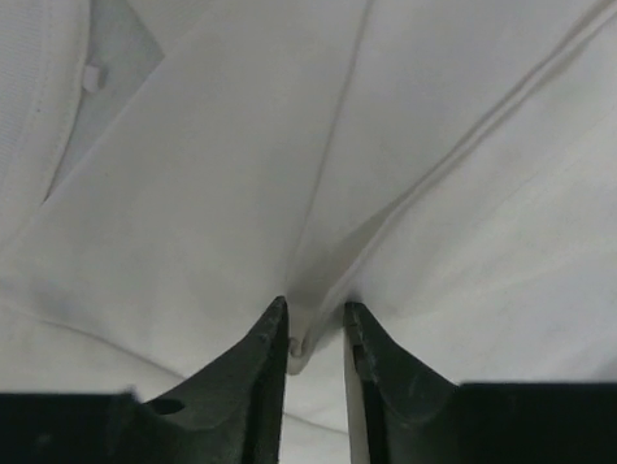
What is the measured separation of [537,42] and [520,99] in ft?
0.050

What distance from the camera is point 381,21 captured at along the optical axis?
0.130 metres

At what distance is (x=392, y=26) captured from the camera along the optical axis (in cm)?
13.0

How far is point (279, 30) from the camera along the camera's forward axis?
12.8 cm

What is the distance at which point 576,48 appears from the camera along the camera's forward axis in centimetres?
13.7

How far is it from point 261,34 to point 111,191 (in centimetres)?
5.7

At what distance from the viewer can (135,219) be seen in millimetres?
142

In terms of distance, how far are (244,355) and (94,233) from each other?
0.066 m

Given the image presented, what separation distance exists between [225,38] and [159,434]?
0.109 metres

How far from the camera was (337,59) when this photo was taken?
132 millimetres

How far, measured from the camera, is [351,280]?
0.156 m

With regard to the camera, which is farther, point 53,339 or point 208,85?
point 53,339

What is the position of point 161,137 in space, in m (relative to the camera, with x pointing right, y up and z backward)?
(-0.038, 0.024, -0.134)

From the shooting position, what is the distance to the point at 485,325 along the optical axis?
0.550ft

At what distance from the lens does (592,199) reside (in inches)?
6.08

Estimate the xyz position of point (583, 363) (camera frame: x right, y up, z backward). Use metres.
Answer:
(0.100, -0.048, -0.179)

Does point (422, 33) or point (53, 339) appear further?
point (53, 339)

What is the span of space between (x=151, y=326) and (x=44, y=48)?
0.080 metres

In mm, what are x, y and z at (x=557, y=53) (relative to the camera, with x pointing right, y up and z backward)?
(68, 48, -136)

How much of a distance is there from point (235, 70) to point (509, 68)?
2.88 inches
